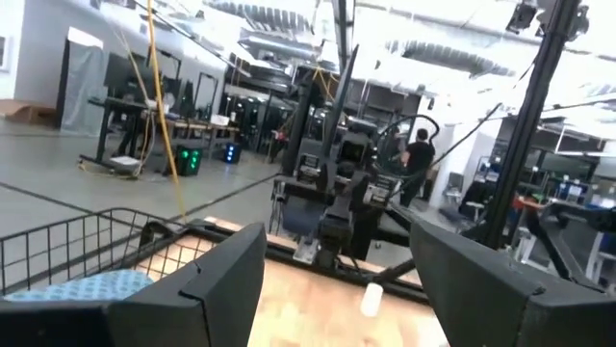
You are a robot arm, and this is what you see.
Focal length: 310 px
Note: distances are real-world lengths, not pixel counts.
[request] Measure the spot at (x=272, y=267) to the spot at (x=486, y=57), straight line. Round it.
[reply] Approximately 473 cm.
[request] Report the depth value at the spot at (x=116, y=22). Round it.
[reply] Around 529 cm.
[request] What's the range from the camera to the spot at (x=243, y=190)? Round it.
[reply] The camera is 504 cm from the spot at (x=243, y=190).
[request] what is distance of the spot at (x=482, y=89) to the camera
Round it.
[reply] Roughly 519 cm.
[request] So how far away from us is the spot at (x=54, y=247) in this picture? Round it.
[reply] I'd estimate 214 cm.
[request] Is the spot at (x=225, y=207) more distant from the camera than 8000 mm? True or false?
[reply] False.
